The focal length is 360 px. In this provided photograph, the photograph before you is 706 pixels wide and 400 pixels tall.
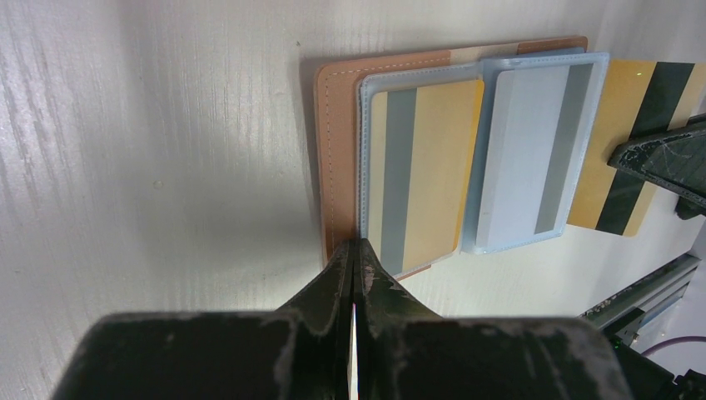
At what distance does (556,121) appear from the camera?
0.520 ft

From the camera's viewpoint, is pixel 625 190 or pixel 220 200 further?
pixel 625 190

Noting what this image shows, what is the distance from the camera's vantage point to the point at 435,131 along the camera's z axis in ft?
0.462

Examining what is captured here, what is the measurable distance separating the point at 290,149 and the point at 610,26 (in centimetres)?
19.3

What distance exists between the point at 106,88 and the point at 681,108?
21.9 cm

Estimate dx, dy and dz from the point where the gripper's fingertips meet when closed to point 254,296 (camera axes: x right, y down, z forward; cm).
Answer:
(-3.8, 1.7, -1.4)

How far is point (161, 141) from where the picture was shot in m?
0.100

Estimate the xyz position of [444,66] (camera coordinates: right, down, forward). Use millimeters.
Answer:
(33, -52, 137)

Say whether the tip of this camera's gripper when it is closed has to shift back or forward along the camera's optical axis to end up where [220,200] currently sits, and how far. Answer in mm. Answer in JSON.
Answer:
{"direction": "back", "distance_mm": 35}

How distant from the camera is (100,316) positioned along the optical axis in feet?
0.354

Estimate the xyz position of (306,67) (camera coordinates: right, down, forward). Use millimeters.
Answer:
(-17, -42, 114)

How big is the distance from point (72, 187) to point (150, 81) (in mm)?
34

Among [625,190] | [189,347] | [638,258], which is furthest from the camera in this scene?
[638,258]

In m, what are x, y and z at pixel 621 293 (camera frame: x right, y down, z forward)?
(0.298, 0.105, 0.404)

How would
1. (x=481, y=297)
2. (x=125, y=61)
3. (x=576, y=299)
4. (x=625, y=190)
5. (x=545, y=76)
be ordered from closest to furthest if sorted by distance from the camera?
(x=125, y=61), (x=545, y=76), (x=625, y=190), (x=481, y=297), (x=576, y=299)

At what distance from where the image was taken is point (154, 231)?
107 millimetres

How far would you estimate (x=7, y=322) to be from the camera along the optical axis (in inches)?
3.78

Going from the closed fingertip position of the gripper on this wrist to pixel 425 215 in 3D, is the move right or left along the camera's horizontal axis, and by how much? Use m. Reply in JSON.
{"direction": "right", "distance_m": 0.031}

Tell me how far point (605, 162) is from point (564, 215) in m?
0.032

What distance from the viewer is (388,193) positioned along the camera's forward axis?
0.466 feet

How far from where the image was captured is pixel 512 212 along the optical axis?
0.175 meters

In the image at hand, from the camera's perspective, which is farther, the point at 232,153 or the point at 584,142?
the point at 584,142

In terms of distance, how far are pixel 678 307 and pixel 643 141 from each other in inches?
25.03

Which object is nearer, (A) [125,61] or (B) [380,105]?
(A) [125,61]

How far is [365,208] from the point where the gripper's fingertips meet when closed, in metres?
0.019

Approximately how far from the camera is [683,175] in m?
0.158
